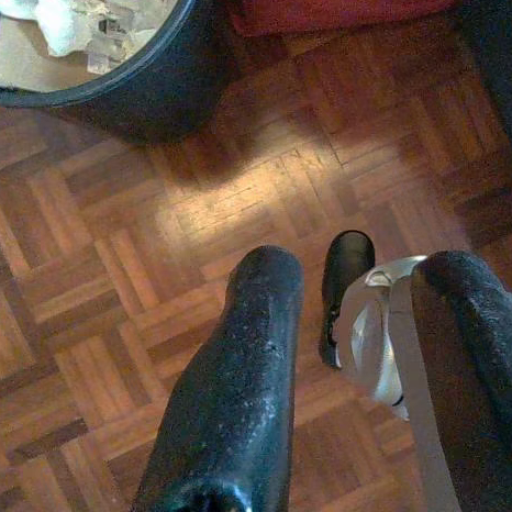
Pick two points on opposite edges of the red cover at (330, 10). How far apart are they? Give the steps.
Actual span ≈ 29.0 cm
Edge pixels: (230, 10), (440, 10)
Span in pixels = 440 - 230 = 210 px
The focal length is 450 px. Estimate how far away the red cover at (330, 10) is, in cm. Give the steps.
Distance = focal length * actual span / span in pixels = 450 * 29.0 / 210 = 62.1 cm
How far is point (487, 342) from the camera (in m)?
0.068
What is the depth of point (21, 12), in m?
0.473
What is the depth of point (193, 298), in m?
0.640
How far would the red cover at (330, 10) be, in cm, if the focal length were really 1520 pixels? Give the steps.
Distance = focal length * actual span / span in pixels = 1520 * 29.0 / 210 = 209.9 cm
